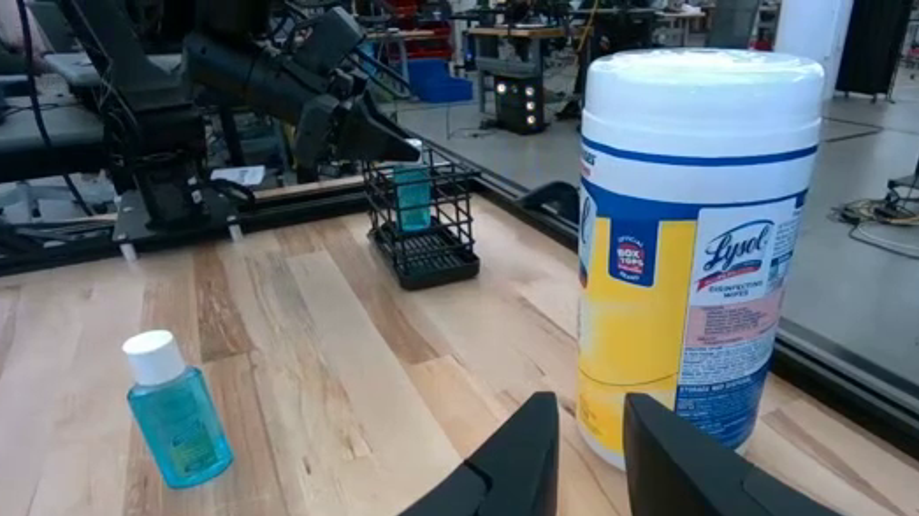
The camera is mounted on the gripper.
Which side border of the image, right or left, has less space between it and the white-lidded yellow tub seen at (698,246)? right
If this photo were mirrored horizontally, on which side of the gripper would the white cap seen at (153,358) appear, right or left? right
